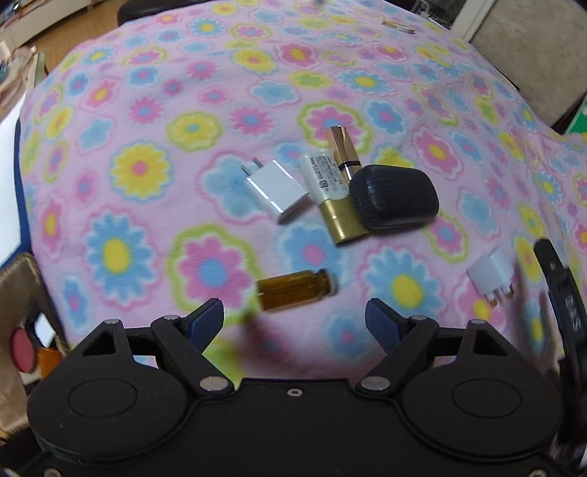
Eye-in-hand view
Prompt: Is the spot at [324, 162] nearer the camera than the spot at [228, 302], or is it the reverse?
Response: the spot at [228, 302]

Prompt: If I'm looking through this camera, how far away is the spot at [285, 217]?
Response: 21.3 cm

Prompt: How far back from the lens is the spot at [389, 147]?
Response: 25.5 cm

